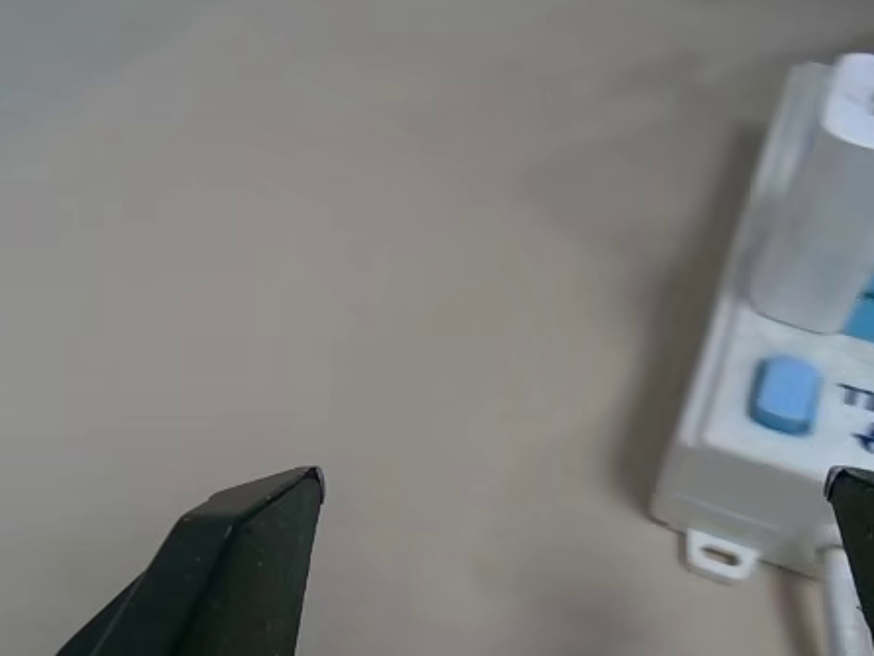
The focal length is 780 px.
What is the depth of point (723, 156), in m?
0.273
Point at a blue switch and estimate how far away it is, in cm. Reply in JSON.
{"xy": [784, 385], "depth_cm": 16.3}
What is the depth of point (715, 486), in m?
0.167
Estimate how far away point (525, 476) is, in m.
0.189
